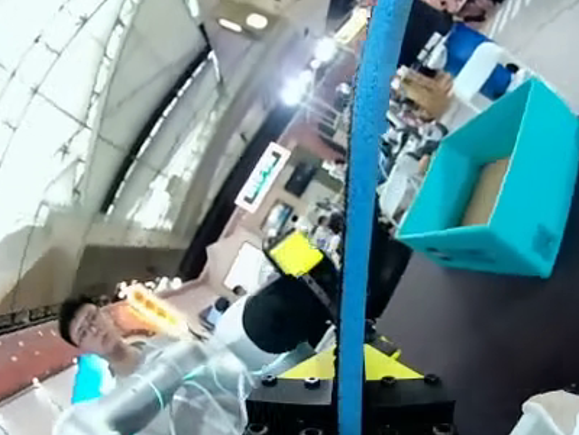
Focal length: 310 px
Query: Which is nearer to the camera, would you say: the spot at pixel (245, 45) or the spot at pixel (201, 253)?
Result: spot at pixel (245, 45)
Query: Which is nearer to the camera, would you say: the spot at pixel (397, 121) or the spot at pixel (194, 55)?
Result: spot at pixel (397, 121)
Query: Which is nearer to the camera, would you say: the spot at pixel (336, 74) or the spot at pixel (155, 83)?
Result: spot at pixel (155, 83)
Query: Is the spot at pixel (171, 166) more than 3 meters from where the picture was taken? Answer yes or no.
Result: Yes.
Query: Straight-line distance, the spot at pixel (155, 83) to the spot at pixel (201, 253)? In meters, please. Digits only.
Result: 4.25
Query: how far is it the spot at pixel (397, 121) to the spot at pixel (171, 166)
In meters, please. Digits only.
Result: 4.89
